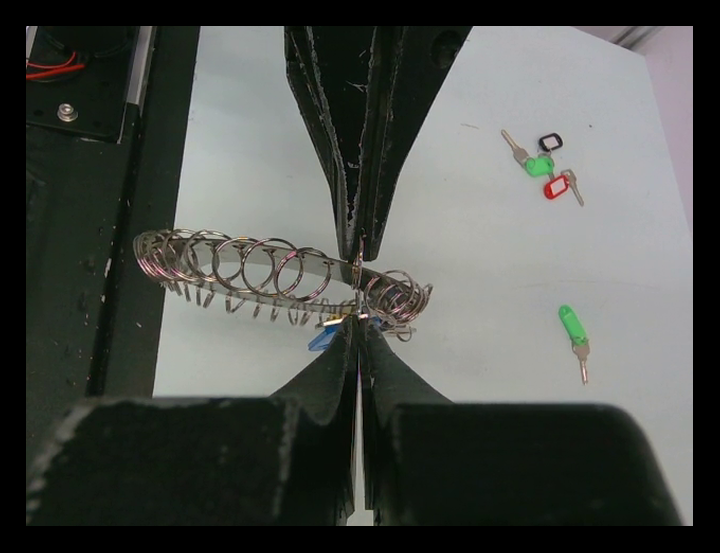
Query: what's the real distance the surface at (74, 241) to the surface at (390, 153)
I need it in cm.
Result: 29.4 centimeters or so.
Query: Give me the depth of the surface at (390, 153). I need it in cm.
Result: The depth is 12.8 centimeters.
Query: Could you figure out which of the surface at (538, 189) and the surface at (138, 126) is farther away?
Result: The surface at (538, 189) is deeper.
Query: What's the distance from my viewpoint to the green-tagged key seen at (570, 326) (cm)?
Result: 46.5 centimeters.
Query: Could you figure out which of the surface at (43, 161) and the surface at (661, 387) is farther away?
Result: Looks like the surface at (661, 387).
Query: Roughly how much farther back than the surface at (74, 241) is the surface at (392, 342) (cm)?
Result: The surface at (392, 342) is farther by 7.4 centimeters.
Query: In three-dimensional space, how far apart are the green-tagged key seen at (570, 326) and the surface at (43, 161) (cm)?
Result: Estimated: 52.8 centimeters.
